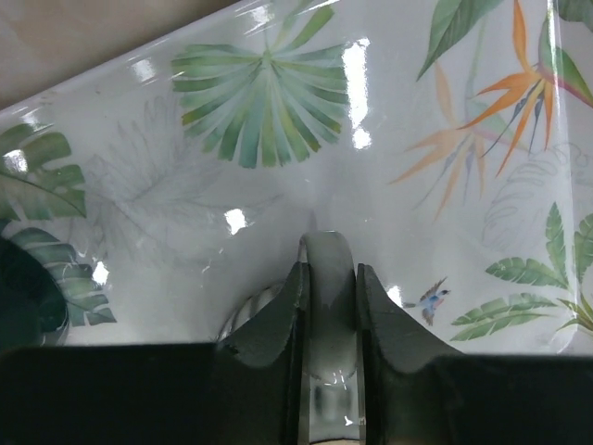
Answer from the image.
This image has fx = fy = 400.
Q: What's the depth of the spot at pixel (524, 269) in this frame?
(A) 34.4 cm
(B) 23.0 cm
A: (B)
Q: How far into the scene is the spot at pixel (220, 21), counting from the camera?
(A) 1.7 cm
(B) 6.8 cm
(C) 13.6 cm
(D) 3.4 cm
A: (C)
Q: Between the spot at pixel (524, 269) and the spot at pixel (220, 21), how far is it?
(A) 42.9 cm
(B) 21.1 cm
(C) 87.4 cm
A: (B)
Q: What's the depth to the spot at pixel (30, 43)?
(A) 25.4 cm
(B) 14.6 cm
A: (B)
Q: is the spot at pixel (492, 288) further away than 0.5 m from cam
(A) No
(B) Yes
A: (A)
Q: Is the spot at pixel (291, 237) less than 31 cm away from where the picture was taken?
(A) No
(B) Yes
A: (B)
